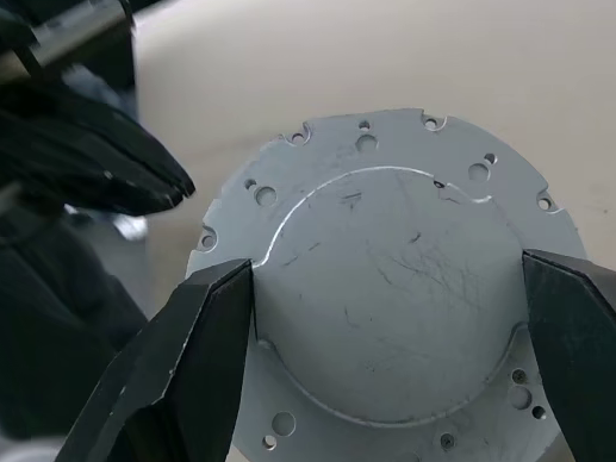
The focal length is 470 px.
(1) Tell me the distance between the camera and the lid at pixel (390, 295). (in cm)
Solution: 9.6 cm.
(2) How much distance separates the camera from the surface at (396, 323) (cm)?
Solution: 9.4 cm.
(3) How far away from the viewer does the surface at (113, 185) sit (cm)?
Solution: 13.7 cm.
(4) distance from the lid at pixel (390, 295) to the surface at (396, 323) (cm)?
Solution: 0.6 cm.
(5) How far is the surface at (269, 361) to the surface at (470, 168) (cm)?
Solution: 6.1 cm.
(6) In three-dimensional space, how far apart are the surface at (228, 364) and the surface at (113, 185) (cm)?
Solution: 7.7 cm.
